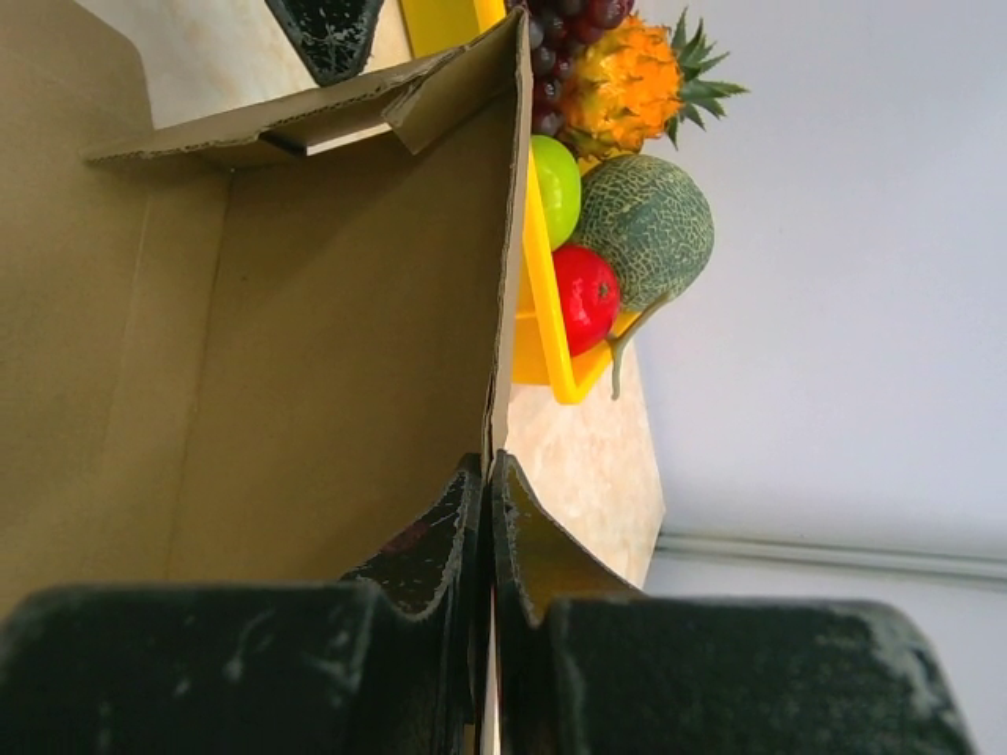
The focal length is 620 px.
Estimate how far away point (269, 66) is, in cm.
25.5
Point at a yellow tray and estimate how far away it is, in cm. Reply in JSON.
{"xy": [438, 24], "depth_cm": 32.4}
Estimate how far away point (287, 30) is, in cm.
14.7
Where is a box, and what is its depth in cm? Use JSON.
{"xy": [260, 302], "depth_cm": 21.0}
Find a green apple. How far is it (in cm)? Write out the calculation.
Pixel: (557, 169)
Endpoints: (551, 139), (570, 234)
Size in pixels = sqrt((570 - 551)^2 + (234 - 139)^2) = 97 px
True size ≈ 5.6 cm
Distance from the camera = focal length * true size / size in pixels = 620 * 5.6 / 97 = 35.8 cm
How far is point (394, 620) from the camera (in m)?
0.04
